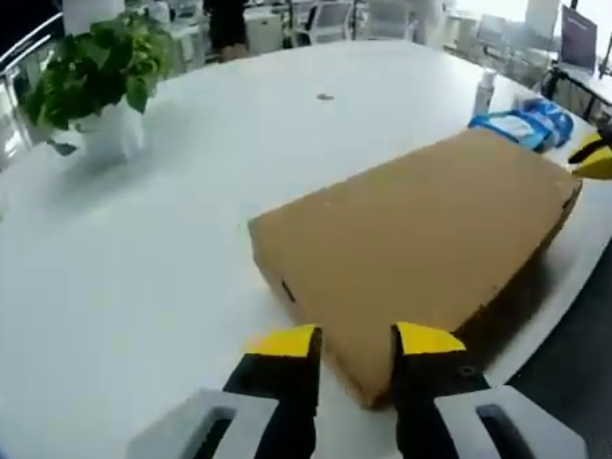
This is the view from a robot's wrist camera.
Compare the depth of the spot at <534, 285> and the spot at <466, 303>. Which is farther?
The spot at <534, 285> is deeper.
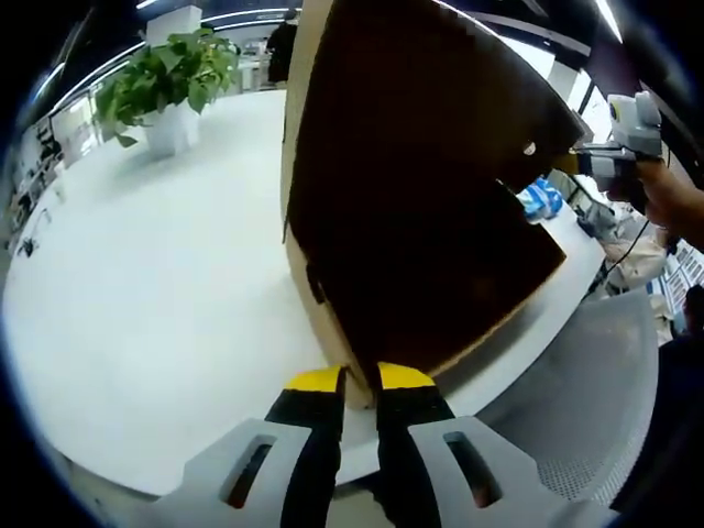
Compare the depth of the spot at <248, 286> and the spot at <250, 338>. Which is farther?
The spot at <248, 286> is deeper.
